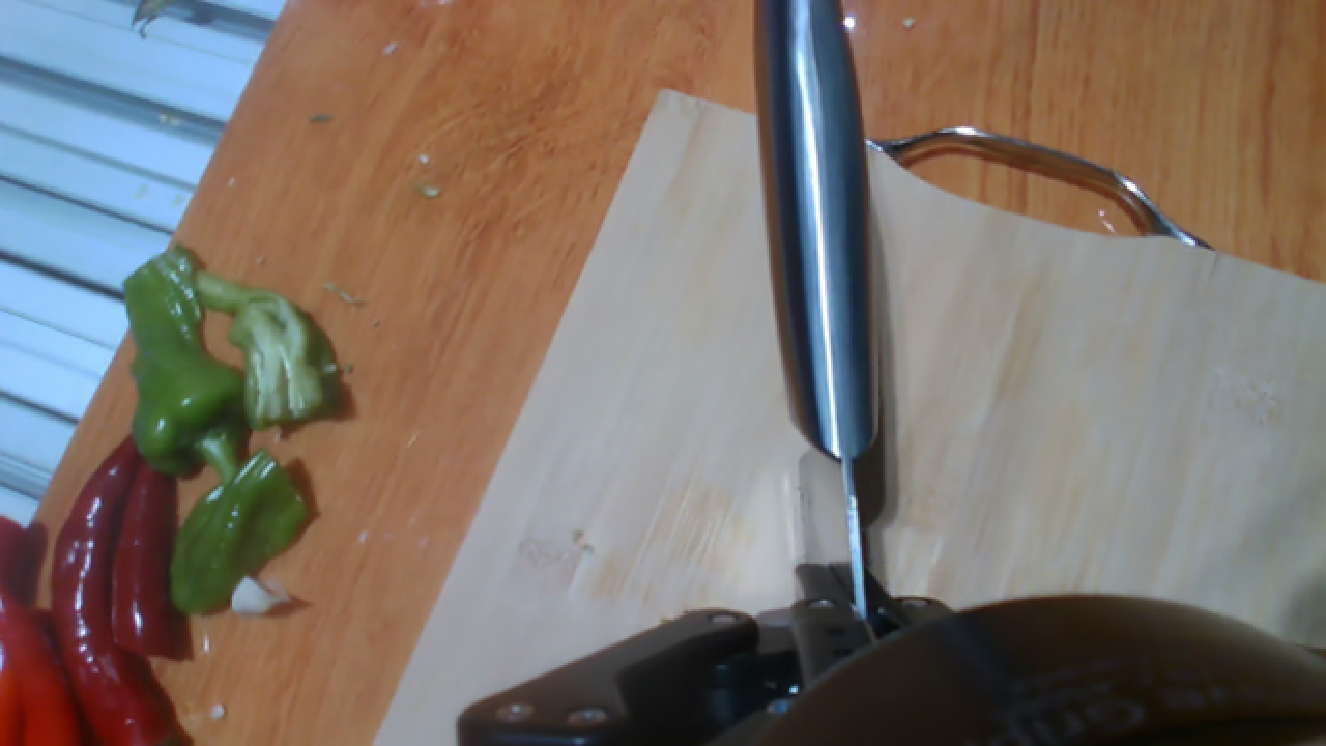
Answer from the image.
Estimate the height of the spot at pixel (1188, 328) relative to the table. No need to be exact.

Approximately 15 mm

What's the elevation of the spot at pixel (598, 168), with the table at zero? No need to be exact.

Approximately 0 mm

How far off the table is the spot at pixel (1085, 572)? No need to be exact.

Approximately 16 mm

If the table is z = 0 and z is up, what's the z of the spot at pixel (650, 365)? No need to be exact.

Approximately 17 mm

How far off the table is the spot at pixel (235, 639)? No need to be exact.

Approximately 0 mm

